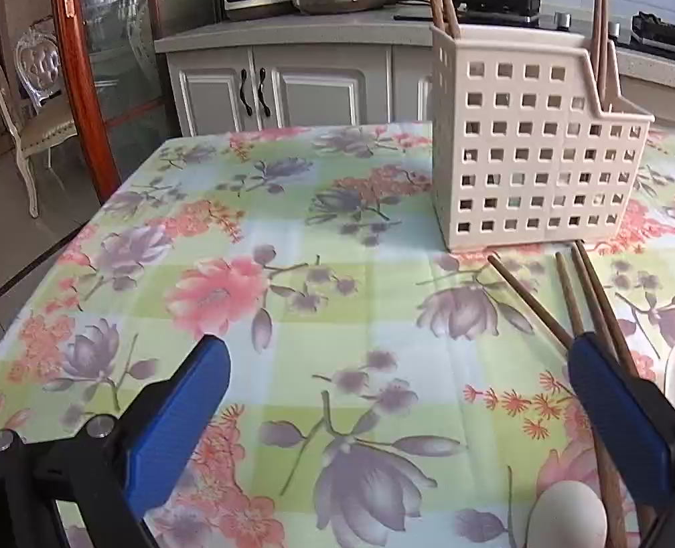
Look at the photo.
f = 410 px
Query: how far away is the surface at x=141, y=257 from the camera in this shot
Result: 31.7 cm
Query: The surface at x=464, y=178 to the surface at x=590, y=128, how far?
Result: 9.2 cm
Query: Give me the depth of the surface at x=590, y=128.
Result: 21.6 cm
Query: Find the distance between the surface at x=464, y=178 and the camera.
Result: 24.8 cm
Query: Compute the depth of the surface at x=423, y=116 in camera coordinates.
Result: 78.4 cm
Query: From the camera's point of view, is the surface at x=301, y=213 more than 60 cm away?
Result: no
